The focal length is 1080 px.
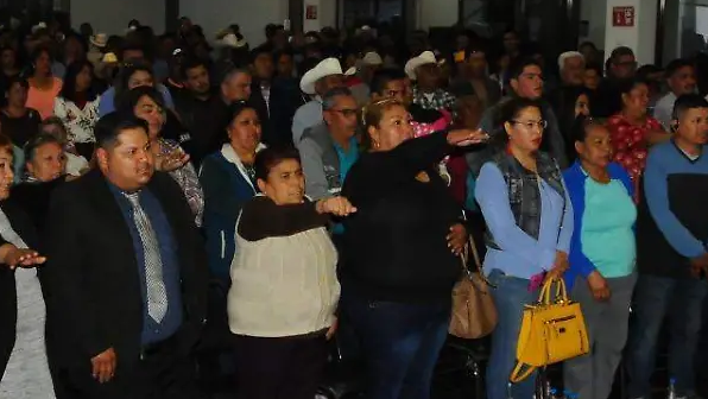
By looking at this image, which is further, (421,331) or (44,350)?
(421,331)

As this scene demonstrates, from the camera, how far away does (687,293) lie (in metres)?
5.80

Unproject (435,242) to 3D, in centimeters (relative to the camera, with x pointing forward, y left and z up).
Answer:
(458, -34, -18)

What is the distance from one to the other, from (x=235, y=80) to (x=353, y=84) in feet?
3.88

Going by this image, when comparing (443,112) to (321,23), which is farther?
(321,23)

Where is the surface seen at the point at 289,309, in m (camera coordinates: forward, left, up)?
(4.27, 0.26, -0.43)

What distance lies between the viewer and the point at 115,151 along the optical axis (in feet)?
13.0

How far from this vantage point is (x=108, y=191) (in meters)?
4.00

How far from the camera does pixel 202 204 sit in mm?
5343

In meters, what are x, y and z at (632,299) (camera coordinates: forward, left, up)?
(5.79, -1.45, -0.52)

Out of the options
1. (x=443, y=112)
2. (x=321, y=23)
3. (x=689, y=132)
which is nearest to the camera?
(x=689, y=132)

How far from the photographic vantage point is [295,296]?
4.28m

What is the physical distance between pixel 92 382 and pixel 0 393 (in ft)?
1.14

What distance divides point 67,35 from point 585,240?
1092 cm

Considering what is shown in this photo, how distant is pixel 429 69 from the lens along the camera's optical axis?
8.28 meters

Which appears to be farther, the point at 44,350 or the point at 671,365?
the point at 671,365

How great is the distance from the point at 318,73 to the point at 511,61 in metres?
3.81

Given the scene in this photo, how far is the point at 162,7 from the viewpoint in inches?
757

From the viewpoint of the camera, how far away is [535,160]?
5.09 m

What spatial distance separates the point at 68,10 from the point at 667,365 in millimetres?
14083

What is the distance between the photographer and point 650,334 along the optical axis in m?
5.72

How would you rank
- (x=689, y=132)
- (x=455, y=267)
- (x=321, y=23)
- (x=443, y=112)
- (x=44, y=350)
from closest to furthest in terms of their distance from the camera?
(x=44, y=350)
(x=455, y=267)
(x=689, y=132)
(x=443, y=112)
(x=321, y=23)

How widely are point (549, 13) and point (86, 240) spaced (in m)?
9.02
